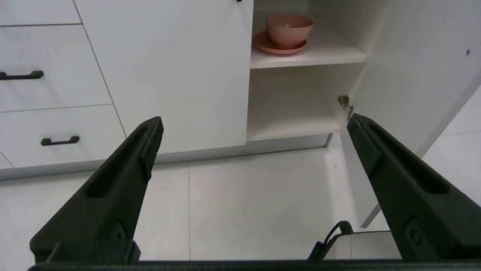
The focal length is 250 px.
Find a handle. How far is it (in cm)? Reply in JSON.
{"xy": [35, 74], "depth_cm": 58.4}
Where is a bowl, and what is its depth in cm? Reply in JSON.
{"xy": [294, 34], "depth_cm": 70.8}
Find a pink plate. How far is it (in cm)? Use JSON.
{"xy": [264, 44], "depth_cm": 74.6}
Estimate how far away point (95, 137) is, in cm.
73.8
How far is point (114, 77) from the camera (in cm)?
63.1
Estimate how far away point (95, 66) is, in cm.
60.7
